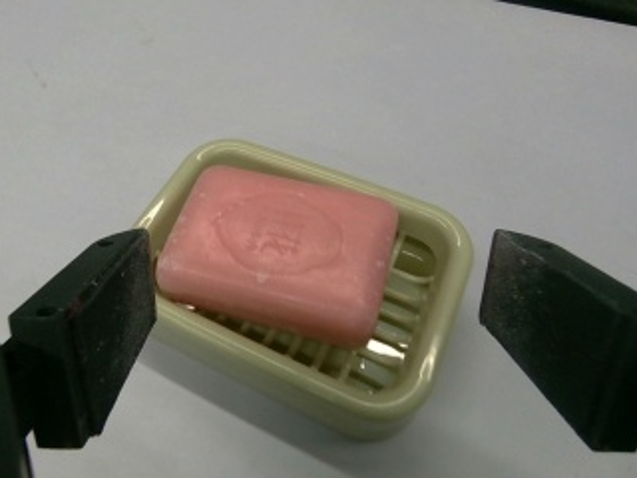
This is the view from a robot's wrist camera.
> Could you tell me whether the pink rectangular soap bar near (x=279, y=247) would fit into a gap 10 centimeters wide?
Yes.
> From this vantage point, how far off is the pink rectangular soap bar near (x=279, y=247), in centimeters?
It's roughly 14.6 centimeters from the lens.
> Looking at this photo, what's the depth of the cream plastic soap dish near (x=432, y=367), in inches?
It's about 5.3 inches away.
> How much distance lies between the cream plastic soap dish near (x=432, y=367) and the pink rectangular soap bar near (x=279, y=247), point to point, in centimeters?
approx 6.2 centimeters
